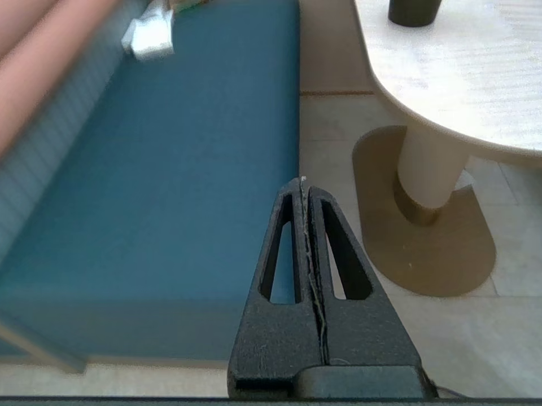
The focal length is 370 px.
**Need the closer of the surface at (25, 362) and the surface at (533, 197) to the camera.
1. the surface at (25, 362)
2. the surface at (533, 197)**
1. the surface at (25, 362)

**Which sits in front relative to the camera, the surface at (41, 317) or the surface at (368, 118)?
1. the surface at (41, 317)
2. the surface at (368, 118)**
1. the surface at (41, 317)

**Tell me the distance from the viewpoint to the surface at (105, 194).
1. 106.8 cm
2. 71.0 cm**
2. 71.0 cm

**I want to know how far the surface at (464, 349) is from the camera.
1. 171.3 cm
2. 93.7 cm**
2. 93.7 cm

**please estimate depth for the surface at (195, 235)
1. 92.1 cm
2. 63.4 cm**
2. 63.4 cm

